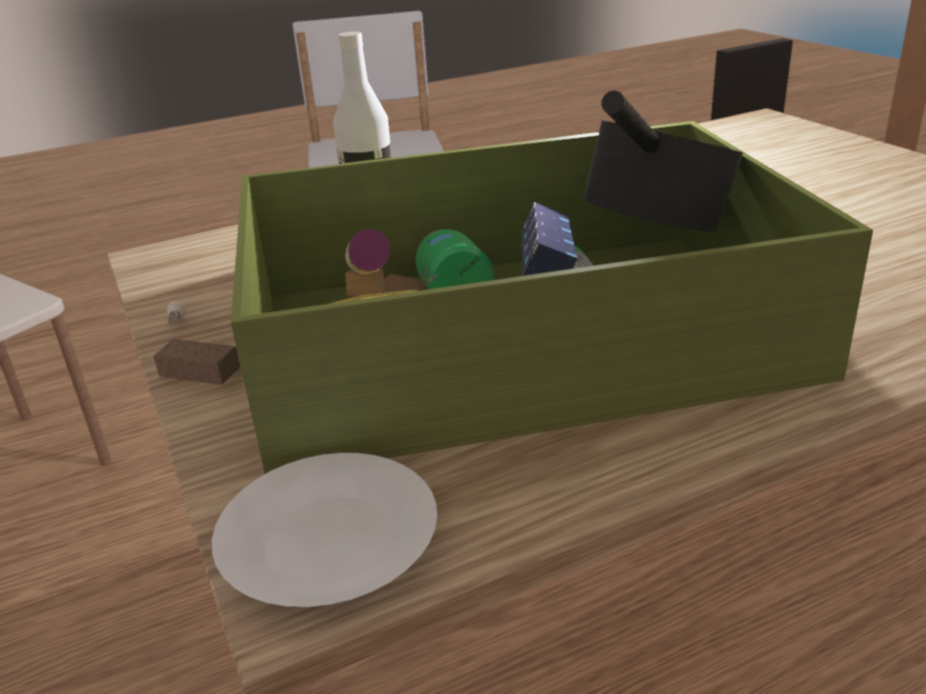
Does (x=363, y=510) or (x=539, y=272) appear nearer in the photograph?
(x=363, y=510)

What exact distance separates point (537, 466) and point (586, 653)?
0.915 meters

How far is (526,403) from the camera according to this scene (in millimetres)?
829

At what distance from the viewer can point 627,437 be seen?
2.738ft

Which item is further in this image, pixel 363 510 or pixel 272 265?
pixel 272 265

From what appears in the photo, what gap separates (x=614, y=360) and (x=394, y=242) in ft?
1.395

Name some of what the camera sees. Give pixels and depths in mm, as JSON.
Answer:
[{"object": "pot", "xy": [658, 172], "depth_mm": 950}, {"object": "plate", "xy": [324, 529], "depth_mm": 740}]

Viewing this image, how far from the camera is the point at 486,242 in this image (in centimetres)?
116.9

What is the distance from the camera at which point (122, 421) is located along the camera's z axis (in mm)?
2345

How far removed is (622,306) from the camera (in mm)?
797

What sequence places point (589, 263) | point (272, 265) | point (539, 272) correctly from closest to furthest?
point (539, 272) < point (589, 263) < point (272, 265)

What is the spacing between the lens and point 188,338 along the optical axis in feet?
3.491

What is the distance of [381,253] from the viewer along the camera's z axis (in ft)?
3.138

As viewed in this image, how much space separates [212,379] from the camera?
0.963m

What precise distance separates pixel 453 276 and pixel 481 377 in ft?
0.782

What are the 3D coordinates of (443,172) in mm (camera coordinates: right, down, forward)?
(-26, -227, 1109)

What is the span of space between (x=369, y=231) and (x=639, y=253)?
16.75 inches

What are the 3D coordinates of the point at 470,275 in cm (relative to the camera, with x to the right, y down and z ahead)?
(0.9, -8.5, 101.6)
